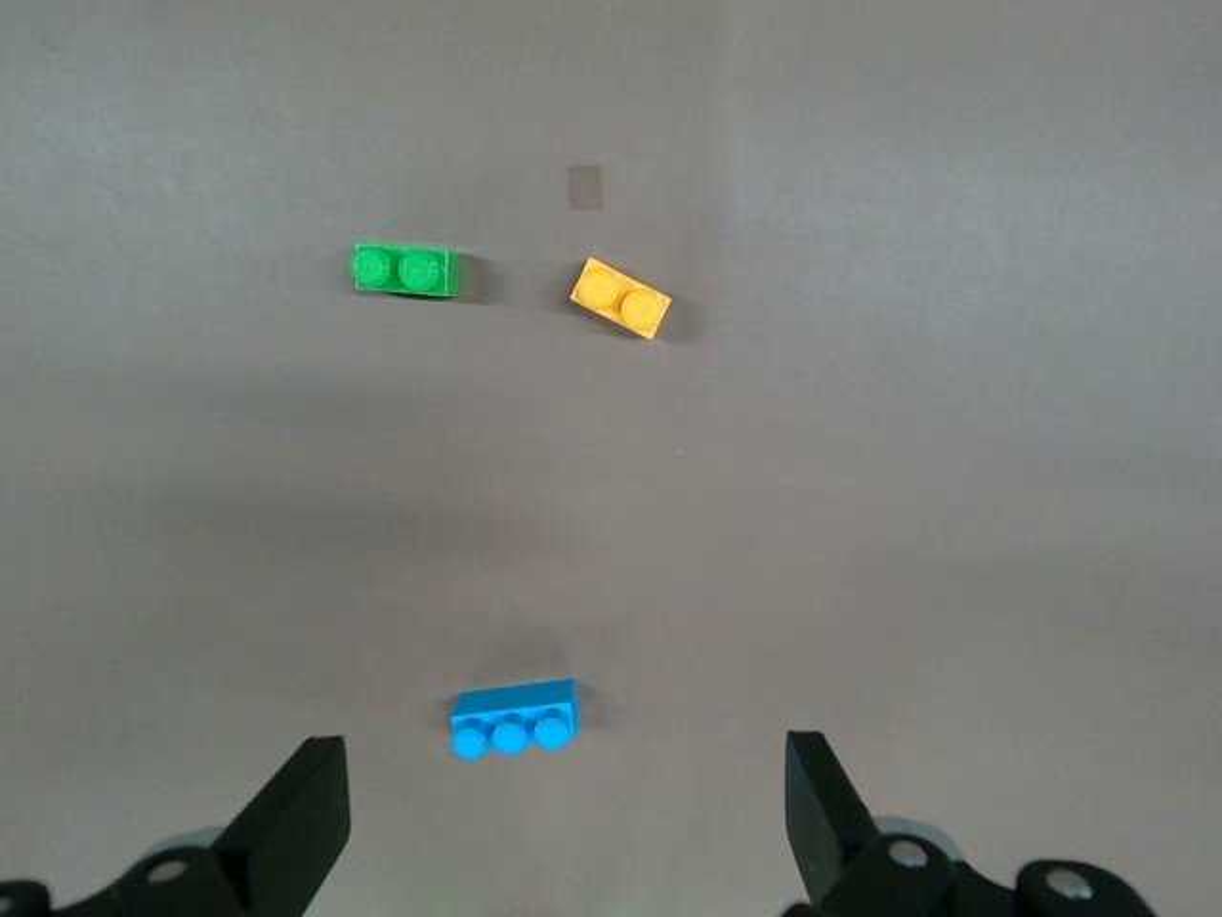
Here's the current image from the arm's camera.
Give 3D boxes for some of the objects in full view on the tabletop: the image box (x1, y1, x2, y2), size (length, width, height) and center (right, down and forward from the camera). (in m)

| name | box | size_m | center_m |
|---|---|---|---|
| green toy brick | [351, 243, 460, 298] | [0.062, 0.031, 0.050] | [-0.138, -0.129, 0.512] |
| yellow toy brick | [571, 258, 672, 340] | [0.061, 0.030, 0.051] | [0.007, -0.110, 0.513] |
| blue toy brick | [451, 680, 580, 760] | [0.100, 0.033, 0.054] | [-0.073, 0.200, 0.580] |

